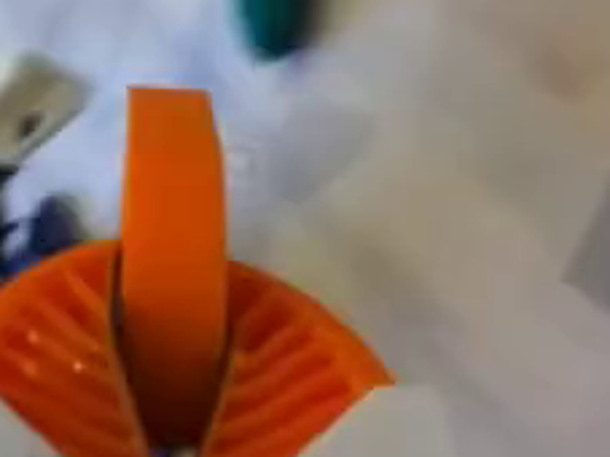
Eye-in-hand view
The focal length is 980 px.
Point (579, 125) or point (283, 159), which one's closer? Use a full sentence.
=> Measured from the camera, the closer of point (283, 159) and point (579, 125) is point (579, 125).
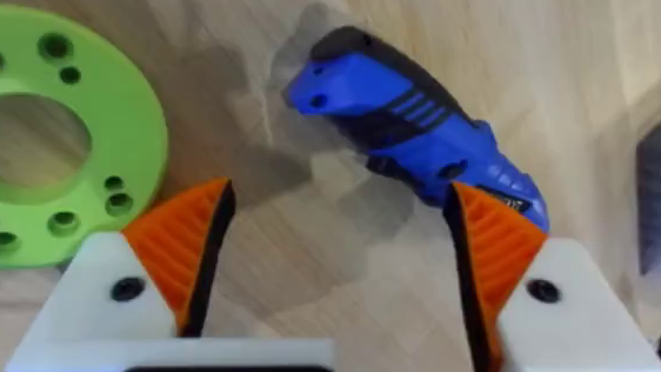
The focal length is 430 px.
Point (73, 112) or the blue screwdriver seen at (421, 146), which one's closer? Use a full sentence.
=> Measured from the camera, the closer of the blue screwdriver seen at (421, 146) and point (73, 112) is point (73, 112).
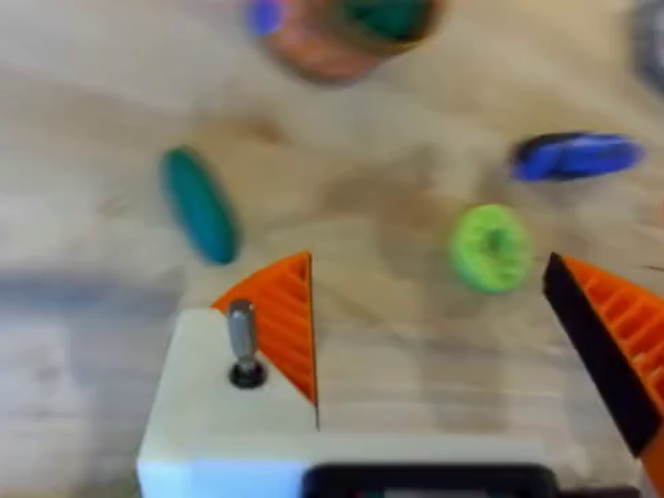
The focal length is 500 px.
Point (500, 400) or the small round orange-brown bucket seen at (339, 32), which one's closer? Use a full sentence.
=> Measured from the camera, the closer of the small round orange-brown bucket seen at (339, 32) and point (500, 400) is the small round orange-brown bucket seen at (339, 32).
